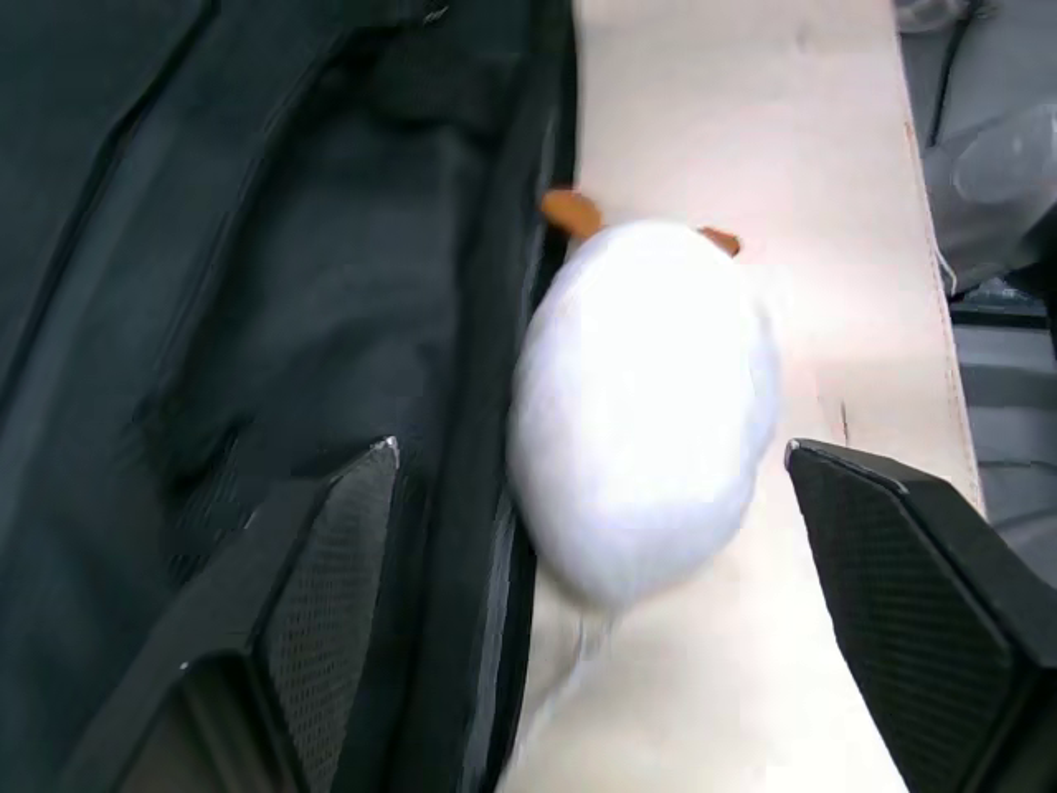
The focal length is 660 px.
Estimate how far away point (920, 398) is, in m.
0.18
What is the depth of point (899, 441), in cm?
17.7
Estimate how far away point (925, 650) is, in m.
0.07
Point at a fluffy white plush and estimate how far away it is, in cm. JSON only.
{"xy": [644, 412], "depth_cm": 13.4}
